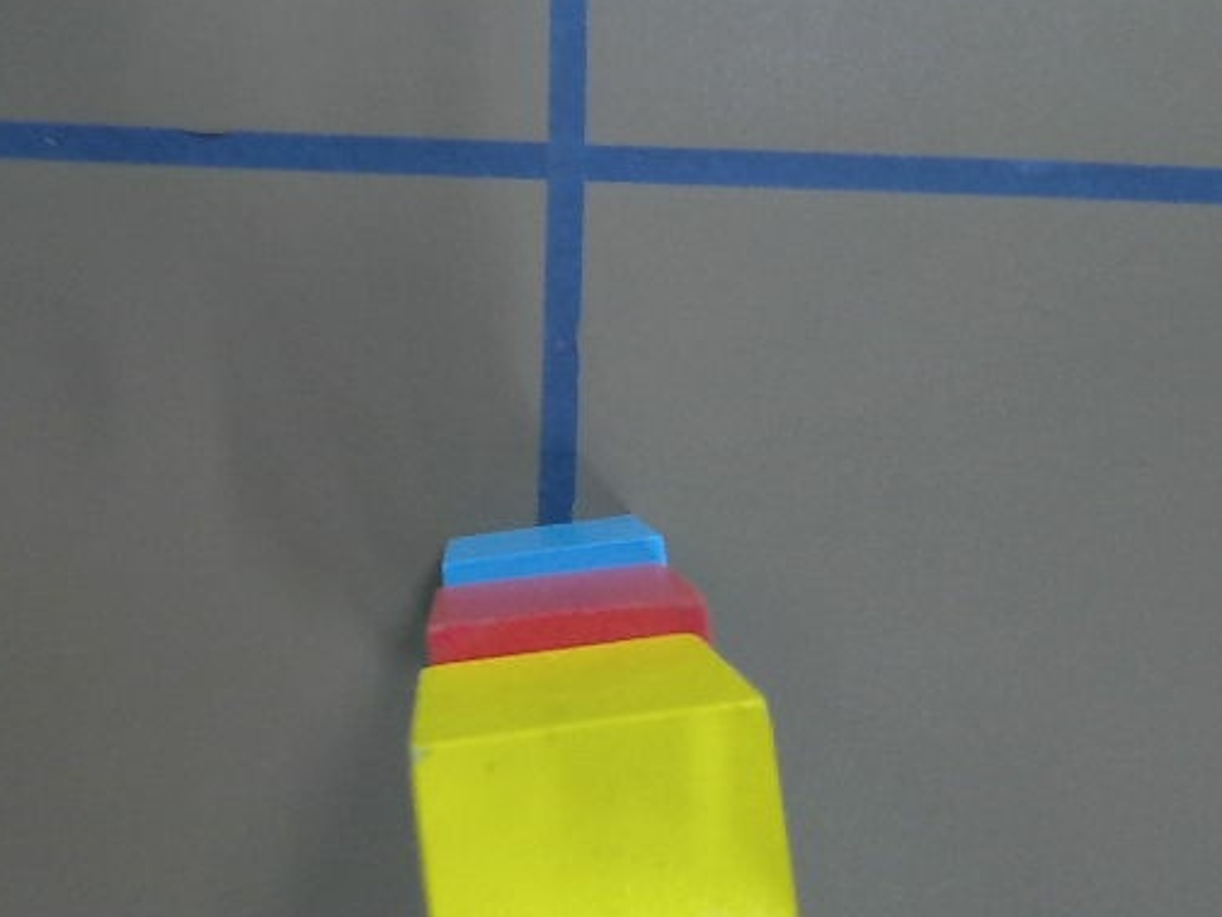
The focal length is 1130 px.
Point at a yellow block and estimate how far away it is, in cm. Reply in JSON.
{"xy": [597, 782], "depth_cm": 17.1}
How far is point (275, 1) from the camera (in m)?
0.30
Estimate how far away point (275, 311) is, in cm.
29.8
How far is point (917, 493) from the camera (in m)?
0.30
